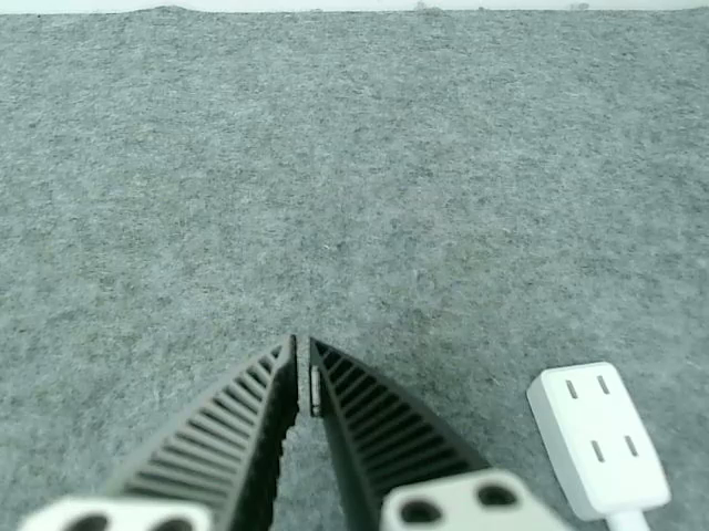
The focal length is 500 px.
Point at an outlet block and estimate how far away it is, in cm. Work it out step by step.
Pixel: (598, 435)
Endpoints: (554, 469), (644, 428)
Size in pixels = √((644 − 554)² + (469 − 428)²) = 99 px
Actual size ≈ 3.3 cm
Distance = focal length × actual size ÷ size in pixels = 500 × 3.3 ÷ 99 = 16.7 cm
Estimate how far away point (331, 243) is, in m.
0.226
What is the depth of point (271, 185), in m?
0.240
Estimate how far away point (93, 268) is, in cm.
21.5
